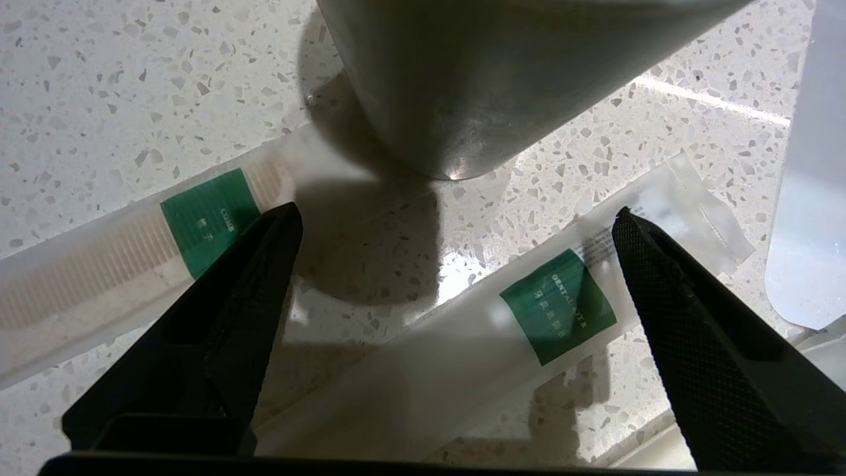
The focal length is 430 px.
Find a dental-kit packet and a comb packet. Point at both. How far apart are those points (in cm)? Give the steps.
Dental-kit packet: pixel (558, 304), depth ≈ 13.2 cm
Comb packet: pixel (209, 222), depth ≈ 14.0 cm
Difference in the image plane ≈ 11.5 cm
Depth difference = 14.0 − 13.2 = 0.8 cm
Straight-line distance = √(difference in the image plane² + depth difference²) = √(11.5² + 0.8²) = 11.5 cm
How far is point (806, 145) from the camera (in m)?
0.153
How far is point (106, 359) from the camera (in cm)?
13.9
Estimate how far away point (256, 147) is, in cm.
14.5
